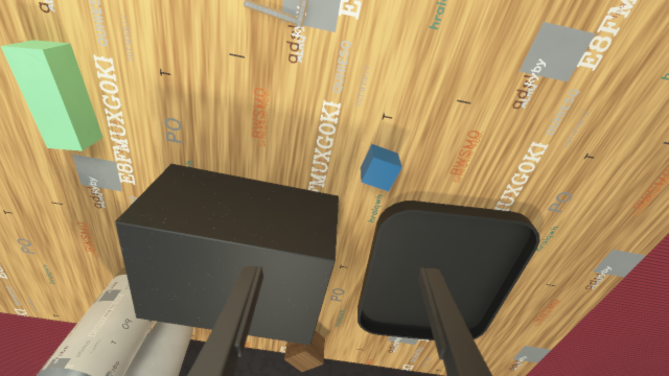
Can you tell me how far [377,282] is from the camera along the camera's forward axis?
40.0 centimetres

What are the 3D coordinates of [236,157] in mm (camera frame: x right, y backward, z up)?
(-96, -315, 30)

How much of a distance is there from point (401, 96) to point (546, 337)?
417 millimetres

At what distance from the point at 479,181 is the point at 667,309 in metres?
2.058

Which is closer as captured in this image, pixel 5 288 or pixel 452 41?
pixel 452 41

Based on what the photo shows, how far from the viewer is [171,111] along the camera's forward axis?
291 millimetres

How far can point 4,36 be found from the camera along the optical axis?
10.31 inches

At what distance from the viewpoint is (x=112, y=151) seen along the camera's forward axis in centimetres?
31.7

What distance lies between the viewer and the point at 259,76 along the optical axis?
0.891 ft

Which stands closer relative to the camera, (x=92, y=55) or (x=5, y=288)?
(x=92, y=55)

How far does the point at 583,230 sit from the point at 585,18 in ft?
0.720

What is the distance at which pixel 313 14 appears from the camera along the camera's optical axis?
0.802 ft

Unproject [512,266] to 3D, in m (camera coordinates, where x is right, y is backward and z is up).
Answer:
(0.209, -0.376, -0.093)

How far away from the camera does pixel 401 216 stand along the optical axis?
0.343m

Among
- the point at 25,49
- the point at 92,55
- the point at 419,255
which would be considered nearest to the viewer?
the point at 25,49

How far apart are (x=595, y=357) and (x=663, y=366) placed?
412 millimetres

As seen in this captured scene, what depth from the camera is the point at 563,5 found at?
23.5cm
